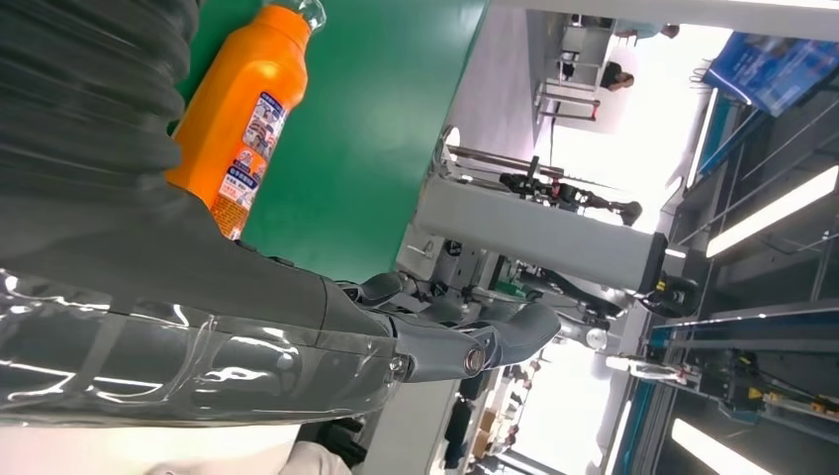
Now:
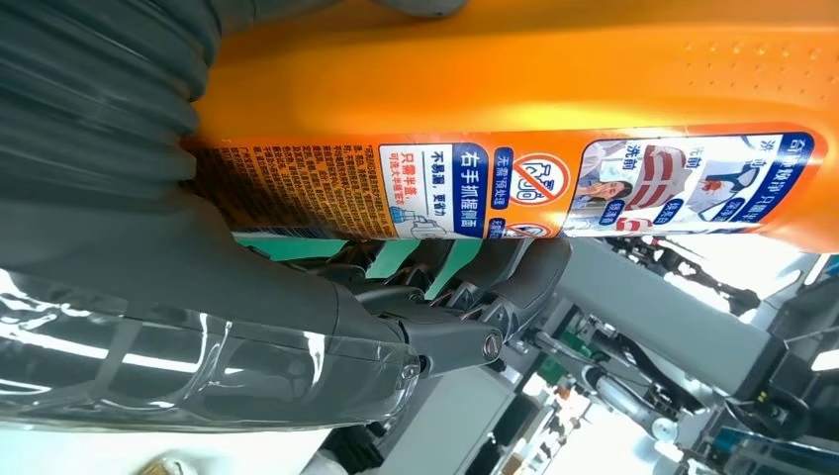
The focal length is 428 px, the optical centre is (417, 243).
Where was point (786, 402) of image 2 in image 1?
[680, 285]
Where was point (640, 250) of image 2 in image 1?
[541, 192]
